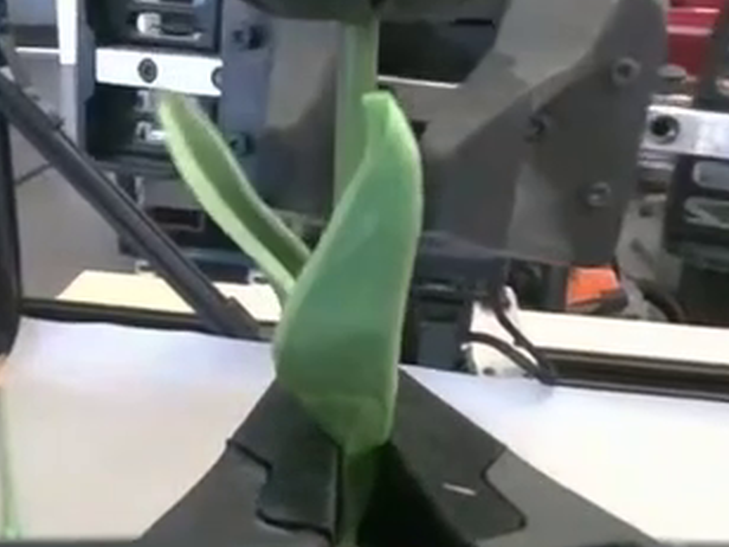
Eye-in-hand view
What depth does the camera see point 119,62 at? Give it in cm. 19 cm, roughly.
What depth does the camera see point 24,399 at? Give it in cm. 56 cm, roughly.
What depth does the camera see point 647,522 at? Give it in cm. 50 cm, roughly.
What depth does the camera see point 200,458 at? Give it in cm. 51 cm, roughly.
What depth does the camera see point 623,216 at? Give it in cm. 16 cm, roughly.
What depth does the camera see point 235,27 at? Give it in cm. 16 cm, roughly.
